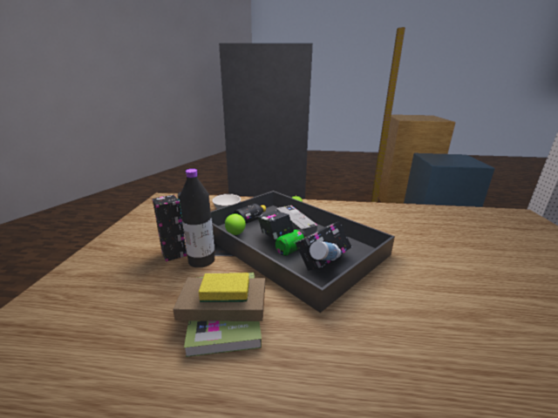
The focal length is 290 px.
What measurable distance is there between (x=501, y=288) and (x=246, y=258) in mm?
773

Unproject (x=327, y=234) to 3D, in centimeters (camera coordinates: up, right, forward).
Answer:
(-8.2, 15.5, 93.1)

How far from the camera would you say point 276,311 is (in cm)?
76.6

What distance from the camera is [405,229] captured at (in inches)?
47.02

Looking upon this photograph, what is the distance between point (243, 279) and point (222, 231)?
315 mm

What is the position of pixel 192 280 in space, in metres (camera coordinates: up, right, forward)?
(-0.191, -0.231, 0.775)

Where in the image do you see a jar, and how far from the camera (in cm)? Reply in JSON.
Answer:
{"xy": [289, 242], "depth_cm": 97.1}

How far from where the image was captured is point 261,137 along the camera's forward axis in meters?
2.601

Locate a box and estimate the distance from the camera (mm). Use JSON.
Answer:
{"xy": [324, 235], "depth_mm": 923}

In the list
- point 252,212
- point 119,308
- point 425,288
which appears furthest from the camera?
point 252,212

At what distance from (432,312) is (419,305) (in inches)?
1.31

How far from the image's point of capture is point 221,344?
2.103 ft

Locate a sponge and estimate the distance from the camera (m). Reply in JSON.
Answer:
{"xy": [224, 287], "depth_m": 0.702}

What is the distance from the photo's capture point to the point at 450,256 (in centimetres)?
101.4

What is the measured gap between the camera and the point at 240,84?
2.438 m

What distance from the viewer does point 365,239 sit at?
1.069 meters

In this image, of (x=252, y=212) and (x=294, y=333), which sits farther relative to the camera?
(x=252, y=212)

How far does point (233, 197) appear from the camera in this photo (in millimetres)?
1386

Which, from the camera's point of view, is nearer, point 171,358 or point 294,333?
point 171,358

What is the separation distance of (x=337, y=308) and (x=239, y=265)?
347mm
